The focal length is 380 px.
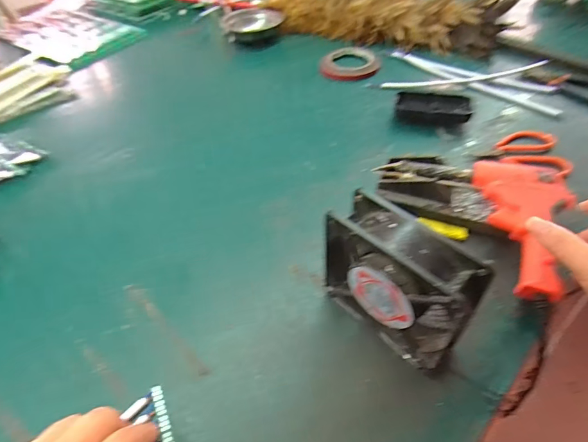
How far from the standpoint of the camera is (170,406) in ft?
1.031

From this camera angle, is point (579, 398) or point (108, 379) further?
point (579, 398)

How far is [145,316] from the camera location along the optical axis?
1.219 feet

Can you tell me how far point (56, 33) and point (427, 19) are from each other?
2.685 ft

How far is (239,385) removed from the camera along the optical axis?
0.325 m

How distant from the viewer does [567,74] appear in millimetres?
613

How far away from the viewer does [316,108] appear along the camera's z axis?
23.81 inches

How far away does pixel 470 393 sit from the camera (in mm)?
304

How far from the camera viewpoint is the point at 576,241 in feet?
1.013

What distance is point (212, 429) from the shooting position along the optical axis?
11.86 inches

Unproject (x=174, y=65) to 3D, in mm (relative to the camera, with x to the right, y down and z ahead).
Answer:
(-243, -315, 765)

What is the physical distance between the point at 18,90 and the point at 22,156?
0.756ft

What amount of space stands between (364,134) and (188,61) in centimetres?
43.6

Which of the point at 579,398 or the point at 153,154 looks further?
the point at 579,398

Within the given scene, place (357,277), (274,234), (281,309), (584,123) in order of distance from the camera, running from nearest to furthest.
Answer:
(357,277), (281,309), (274,234), (584,123)

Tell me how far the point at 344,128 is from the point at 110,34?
2.185 feet

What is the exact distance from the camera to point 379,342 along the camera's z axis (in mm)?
338

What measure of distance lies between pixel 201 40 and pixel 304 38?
0.230 meters

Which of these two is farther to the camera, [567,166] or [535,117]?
[535,117]

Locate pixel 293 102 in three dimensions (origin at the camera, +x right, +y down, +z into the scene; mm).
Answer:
(-1, -197, 628)

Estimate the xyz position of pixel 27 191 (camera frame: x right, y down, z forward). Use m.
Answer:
(-0.364, -0.040, 0.515)

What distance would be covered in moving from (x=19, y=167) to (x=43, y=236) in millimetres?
162

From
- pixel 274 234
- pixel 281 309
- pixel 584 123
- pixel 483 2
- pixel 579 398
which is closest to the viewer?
pixel 281 309
